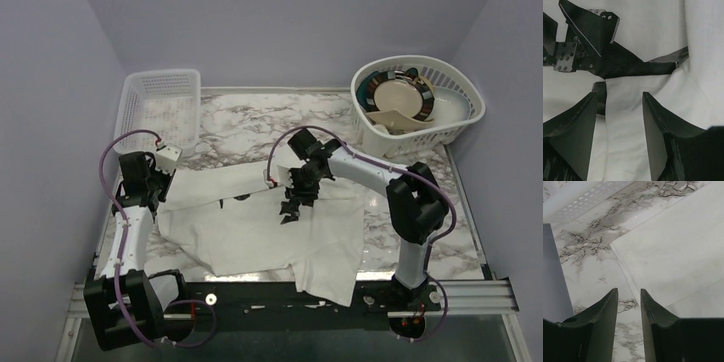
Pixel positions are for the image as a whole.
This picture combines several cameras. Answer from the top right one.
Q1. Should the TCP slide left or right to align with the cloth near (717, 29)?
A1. right

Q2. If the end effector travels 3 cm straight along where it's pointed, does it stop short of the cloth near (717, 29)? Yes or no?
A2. yes

